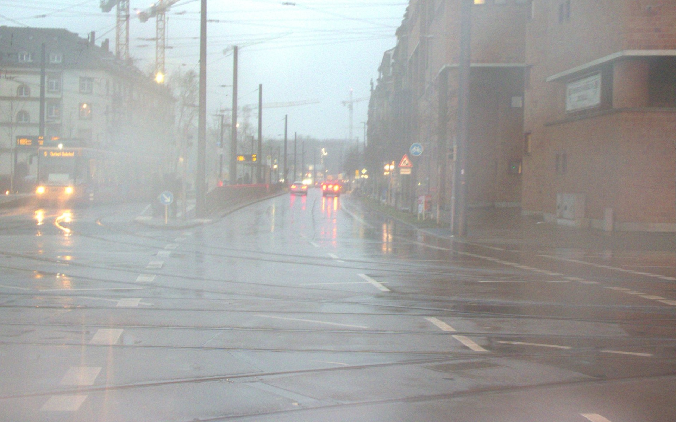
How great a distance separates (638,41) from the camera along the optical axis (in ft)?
143

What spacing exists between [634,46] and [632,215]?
6.09 meters

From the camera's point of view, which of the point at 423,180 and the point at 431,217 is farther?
the point at 423,180

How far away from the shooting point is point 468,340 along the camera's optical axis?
12070 mm

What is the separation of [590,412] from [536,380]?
5.01 feet

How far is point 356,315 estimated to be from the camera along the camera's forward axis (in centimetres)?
1423

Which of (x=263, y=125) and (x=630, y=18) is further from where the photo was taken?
(x=630, y=18)

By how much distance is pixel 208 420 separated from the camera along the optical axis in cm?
803

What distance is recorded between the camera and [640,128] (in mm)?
43764

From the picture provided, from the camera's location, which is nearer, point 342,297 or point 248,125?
point 342,297

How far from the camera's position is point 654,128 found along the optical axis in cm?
4358

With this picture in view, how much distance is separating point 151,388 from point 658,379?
4.07 metres

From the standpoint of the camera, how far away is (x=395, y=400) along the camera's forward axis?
8.85m

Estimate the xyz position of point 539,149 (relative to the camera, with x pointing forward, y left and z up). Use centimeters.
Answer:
(6052, -1022, 284)

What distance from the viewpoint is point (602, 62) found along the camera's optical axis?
157 feet

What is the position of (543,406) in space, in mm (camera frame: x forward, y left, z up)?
(8533, -1471, -1407)

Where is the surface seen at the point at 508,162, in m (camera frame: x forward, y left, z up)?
(73.22, -10.50, 2.69)

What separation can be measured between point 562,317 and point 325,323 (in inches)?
114

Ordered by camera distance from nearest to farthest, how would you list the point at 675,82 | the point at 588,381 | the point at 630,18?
1. the point at 588,381
2. the point at 630,18
3. the point at 675,82

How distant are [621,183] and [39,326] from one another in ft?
115

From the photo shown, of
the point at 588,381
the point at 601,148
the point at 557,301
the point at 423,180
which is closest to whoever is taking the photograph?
the point at 588,381

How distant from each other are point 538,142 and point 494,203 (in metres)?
14.8

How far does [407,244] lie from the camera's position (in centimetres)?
6886
